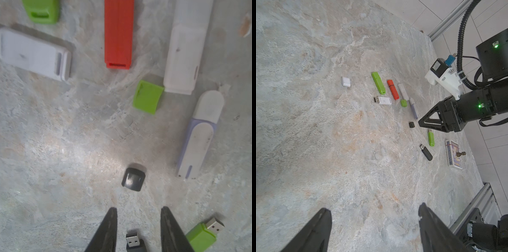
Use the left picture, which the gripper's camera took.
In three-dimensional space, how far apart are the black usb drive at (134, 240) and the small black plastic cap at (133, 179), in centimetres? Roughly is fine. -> My estimate is 7 cm.
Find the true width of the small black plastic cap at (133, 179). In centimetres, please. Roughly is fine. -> Maybe 2 cm.
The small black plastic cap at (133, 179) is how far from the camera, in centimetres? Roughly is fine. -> Somewhere near 12 cm.
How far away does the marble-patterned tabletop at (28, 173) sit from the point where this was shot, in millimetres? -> I'd estimate 131 mm.
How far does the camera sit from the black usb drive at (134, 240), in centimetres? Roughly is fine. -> Its depth is about 15 cm.
